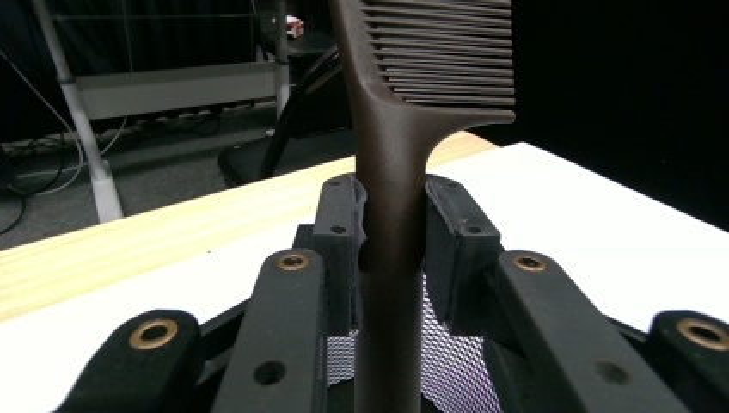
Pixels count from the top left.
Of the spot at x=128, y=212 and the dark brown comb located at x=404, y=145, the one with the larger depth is the spot at x=128, y=212.
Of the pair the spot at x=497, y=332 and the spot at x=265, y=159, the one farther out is the spot at x=265, y=159.
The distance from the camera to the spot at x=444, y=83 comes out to 10.6cm.
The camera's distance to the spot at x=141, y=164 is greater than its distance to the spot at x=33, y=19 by 28.9cm.
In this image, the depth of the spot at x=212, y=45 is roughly 169.1cm.
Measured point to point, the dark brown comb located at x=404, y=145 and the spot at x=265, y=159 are 47.4cm apart.
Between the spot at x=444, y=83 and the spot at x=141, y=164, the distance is 175.9cm.
